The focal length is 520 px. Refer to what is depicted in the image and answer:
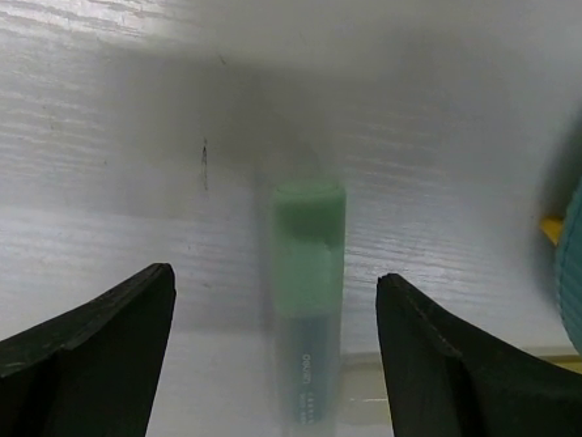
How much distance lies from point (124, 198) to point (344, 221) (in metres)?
0.073

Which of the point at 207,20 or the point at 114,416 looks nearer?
the point at 114,416

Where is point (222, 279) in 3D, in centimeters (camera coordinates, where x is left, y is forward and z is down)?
(2.4, 18.1, 2.1)

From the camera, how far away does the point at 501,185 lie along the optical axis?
0.180m

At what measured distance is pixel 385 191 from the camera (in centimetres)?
17.5

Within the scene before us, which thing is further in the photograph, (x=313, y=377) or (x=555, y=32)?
(x=313, y=377)

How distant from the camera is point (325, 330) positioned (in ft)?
0.626

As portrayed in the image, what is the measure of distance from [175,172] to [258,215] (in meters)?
0.031

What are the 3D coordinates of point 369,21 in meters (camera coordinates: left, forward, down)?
(-0.023, 0.150, -0.058)

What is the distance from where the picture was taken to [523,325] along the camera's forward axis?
20.9 centimetres

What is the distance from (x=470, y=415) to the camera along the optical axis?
0.069 metres

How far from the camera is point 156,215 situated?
16.8 centimetres

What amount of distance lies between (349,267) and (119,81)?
9.9 cm

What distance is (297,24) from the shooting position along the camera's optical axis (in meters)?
0.148

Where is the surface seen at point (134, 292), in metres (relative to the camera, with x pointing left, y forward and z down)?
(0.037, 0.120, 0.017)

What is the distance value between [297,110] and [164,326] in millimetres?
75

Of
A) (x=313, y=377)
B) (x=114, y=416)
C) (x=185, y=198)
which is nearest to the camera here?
(x=114, y=416)

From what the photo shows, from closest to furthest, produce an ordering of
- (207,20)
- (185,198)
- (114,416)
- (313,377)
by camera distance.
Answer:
(114,416)
(207,20)
(185,198)
(313,377)

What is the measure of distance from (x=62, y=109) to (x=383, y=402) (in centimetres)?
16.3

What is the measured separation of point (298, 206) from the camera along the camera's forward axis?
15.9 centimetres

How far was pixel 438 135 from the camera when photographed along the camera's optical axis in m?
0.168

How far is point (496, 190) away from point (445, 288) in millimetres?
42

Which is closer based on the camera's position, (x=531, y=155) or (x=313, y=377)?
(x=531, y=155)
